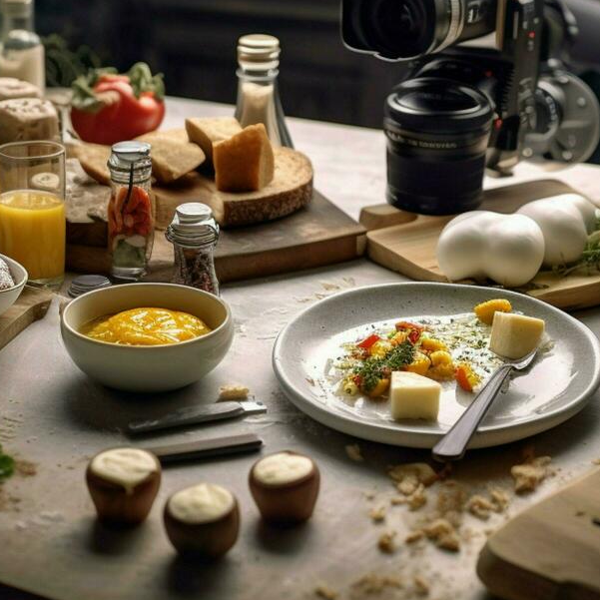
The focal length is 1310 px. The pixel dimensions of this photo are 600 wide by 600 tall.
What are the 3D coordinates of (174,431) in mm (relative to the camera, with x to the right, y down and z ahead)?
(-106, 110, 1113)

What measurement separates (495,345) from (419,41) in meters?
0.42

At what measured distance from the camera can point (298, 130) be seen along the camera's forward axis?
1970mm

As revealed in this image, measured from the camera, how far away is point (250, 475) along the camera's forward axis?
0.98 meters

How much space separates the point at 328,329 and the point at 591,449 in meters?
0.30

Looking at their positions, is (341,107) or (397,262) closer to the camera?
(397,262)

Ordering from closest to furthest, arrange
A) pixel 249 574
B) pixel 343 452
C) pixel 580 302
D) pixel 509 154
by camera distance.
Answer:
pixel 249 574, pixel 343 452, pixel 580 302, pixel 509 154

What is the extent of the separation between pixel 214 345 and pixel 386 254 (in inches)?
15.3

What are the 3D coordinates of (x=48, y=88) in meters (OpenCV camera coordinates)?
(-0.40, -0.34, 2.08)

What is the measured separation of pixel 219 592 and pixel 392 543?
0.44 feet

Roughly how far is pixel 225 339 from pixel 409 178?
0.47 m

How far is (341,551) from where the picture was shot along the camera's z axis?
3.14ft

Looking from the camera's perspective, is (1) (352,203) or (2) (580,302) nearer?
(2) (580,302)

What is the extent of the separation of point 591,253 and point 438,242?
167mm

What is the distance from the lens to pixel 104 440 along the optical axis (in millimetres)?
1106

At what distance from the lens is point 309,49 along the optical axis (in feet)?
10.7

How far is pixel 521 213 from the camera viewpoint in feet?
4.69

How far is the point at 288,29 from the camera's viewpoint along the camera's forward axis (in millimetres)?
3271

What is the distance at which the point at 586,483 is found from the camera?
99 cm

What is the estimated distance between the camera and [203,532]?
92cm

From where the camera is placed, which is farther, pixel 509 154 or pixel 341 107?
pixel 341 107

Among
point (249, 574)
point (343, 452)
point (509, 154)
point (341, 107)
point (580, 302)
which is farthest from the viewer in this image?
point (341, 107)

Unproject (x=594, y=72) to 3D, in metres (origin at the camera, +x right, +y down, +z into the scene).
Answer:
(0.47, -0.37, 2.08)
